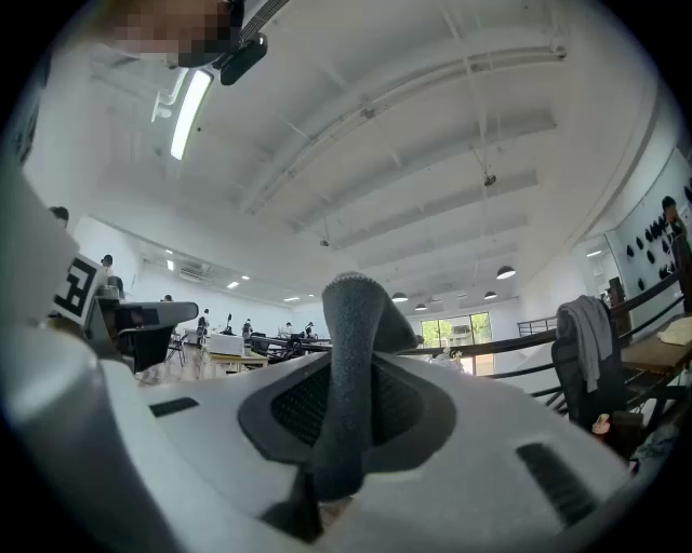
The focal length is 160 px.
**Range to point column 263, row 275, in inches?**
143.8in

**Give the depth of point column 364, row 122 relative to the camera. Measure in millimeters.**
1606mm

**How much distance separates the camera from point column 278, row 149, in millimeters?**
1991mm

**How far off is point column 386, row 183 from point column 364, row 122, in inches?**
45.3in

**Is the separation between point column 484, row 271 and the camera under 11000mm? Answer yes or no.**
yes

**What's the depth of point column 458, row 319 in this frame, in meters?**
5.936m

